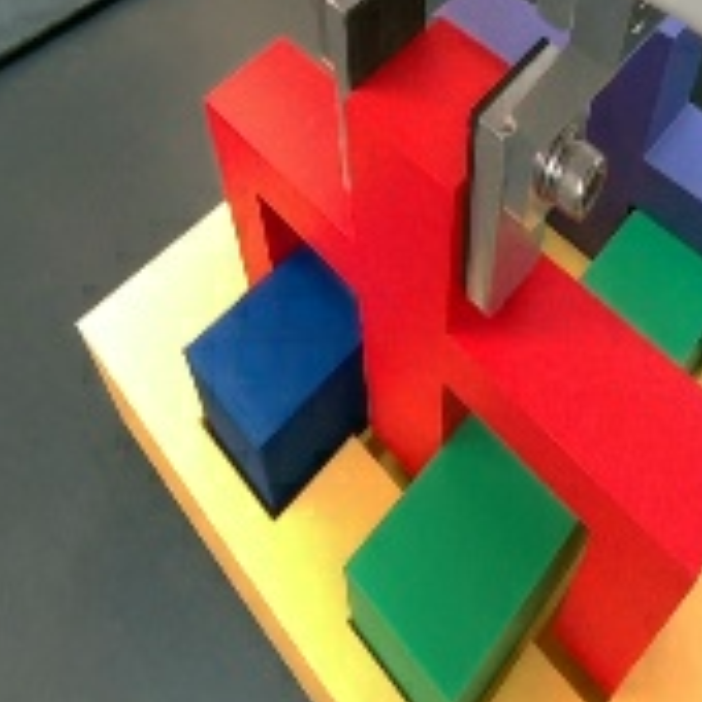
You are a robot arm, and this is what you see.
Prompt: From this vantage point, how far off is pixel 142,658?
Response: 238 millimeters.

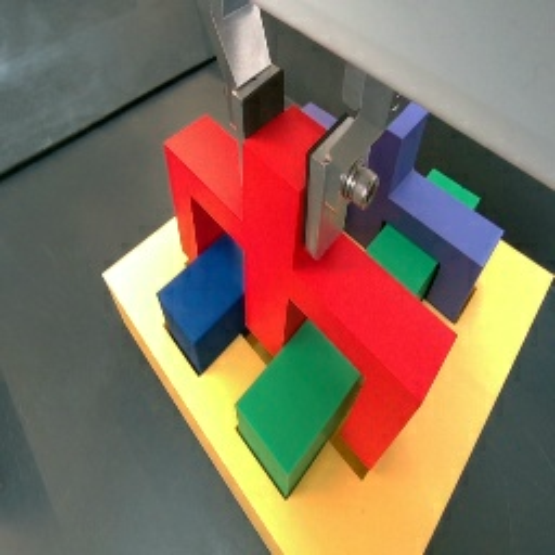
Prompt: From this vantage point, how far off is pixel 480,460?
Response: 232 millimeters.

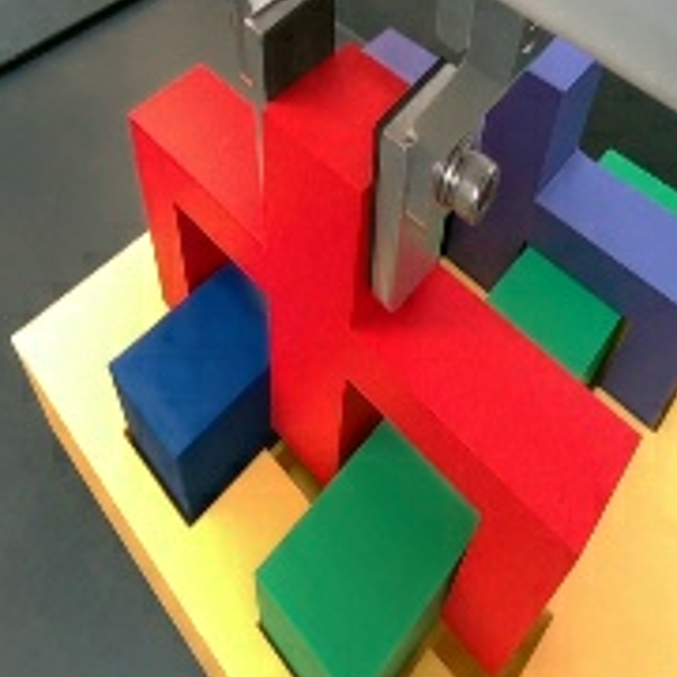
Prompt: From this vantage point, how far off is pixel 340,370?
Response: 158 millimeters.

